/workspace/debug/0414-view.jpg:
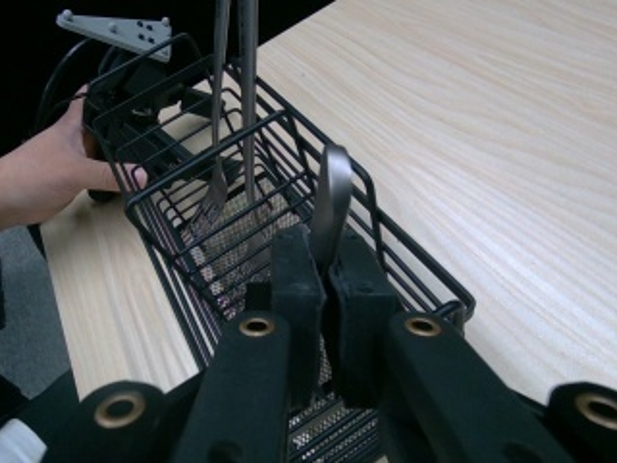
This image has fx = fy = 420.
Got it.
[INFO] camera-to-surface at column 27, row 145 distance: 302mm
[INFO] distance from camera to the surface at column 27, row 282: 1248mm
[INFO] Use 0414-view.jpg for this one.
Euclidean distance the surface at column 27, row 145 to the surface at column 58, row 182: 39mm
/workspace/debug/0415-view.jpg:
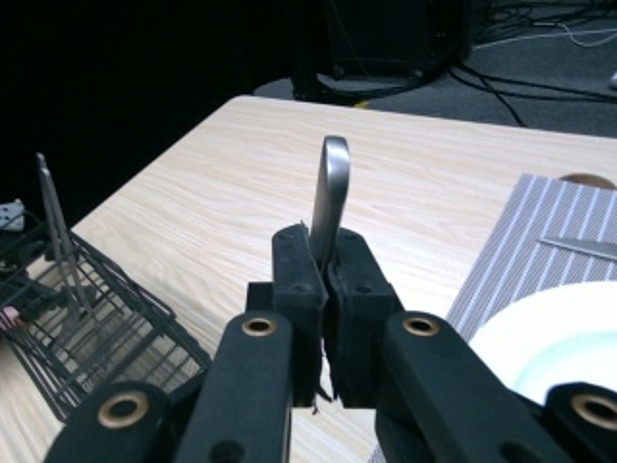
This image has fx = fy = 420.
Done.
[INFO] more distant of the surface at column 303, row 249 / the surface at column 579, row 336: the surface at column 579, row 336
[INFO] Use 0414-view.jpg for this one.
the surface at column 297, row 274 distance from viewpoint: 84mm
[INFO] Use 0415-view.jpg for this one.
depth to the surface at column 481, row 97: 1605mm
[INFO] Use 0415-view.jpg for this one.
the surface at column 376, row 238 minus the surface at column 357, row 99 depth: -1351mm
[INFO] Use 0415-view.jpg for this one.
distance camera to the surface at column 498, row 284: 350mm
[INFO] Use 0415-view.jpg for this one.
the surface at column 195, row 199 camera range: 545mm
